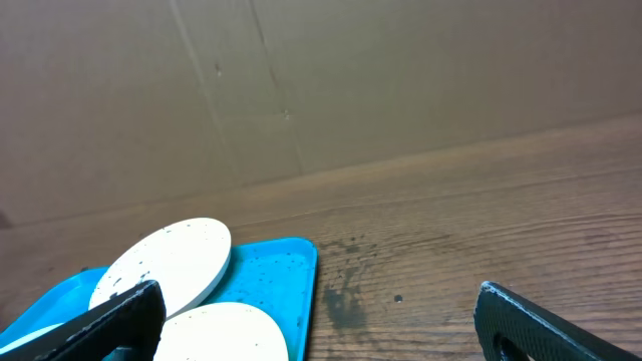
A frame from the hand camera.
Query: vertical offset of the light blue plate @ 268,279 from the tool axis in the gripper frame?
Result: down by 197 millimeters
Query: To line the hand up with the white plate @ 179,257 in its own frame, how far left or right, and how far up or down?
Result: left by 201 millimeters, down by 222 millimeters
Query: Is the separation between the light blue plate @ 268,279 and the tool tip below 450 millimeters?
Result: yes
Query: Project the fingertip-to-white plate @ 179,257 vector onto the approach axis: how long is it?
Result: 301 millimeters
